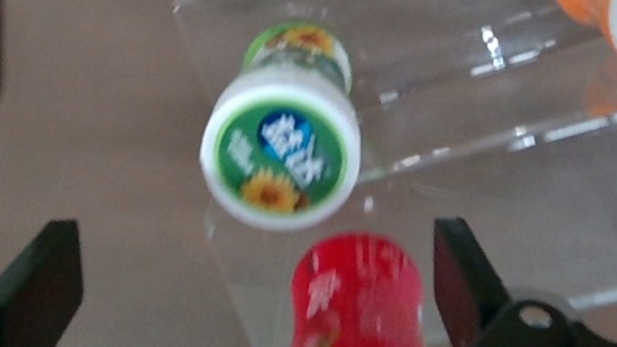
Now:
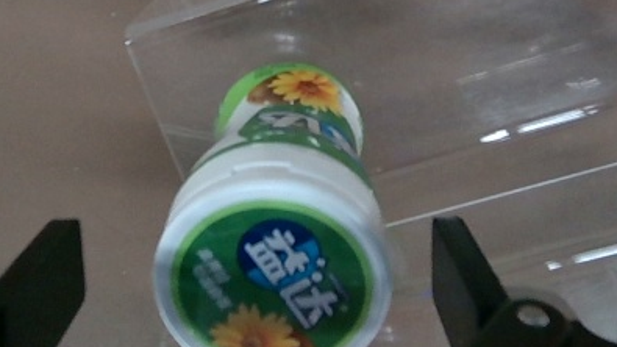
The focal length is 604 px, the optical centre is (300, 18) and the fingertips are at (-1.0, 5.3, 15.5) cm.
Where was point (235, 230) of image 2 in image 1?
[256, 118]
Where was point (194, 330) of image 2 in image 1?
[230, 189]
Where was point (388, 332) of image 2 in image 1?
[366, 205]
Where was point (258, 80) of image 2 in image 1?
[273, 34]
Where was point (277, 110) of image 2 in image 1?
[286, 50]
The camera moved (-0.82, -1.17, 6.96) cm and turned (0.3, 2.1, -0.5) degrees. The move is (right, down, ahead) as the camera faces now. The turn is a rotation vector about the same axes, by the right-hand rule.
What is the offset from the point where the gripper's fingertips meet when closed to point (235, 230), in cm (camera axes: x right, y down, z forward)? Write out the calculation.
Match in image 1: (256, 118)
Lens distortion: small
Without the rotation = (256, 118) rotated by (-0.3, -2.1, 0.5) degrees = (233, 121)
Parallax in y = 121 − 230 = -109 px
Pixels from centre = 121 − 18 = 103 px
Depth = (focal length × move down − pixels from centre × move ahead) / parallax = (604 × (-1.17) − 103 × 6.96) / (-109) = (-706.68 − 716.88) / (-109) = -1423.56 / (-109) = 13.1 cm
Right of the camera = (x − centre x) × depth / focal length = (235 − 300) × 13.1 / 604 = -1.4 cm
Down from the camera = (y − centre y) × depth / focal length = (230 − 18) × 13.1 / 604 = 4.6 cm
Offset = (right, down, depth) − fingertips = (-1.4, 4.6, 13.1) − (-1.0, 5.3, 15.5) = (-0.4, -0.7, -2.4) cm
Is that point where the fingertips would close? maybe
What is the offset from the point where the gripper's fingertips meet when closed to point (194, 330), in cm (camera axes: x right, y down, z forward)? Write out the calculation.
Match in image 1: (230, 189)
Lens distortion: small
Without the rotation = (230, 189) rotated by (-0.3, -2.1, 0.5) degrees = (206, 193)
Parallax in y = 193 − 330 = -137 px
Pixels from centre = 193 − 18 = 175 px
Depth = (focal length × move down − pixels from centre × move ahead) / parallax = (604 × (-1.17) − 175 × 6.96) / (-137) = (-706.68 − 1218) / (-137) = -1924.68 / (-137) = 14.0 cm
Right of the camera = (x − centre x) × depth / focal length = (194 − 300) × 14.0 / 604 = -2.5 cm
Down from the camera = (y − centre y) × depth / focal length = (330 − 18) × 14.0 / 604 = 7.2 cm
Offset = (right, down, depth) − fingertips = (-2.5, 7.2, 14.0) − (-1.0, 5.3, 15.5) = (-1.5, 1.9, -1.5) cm
Is that point where the fingertips would close? no
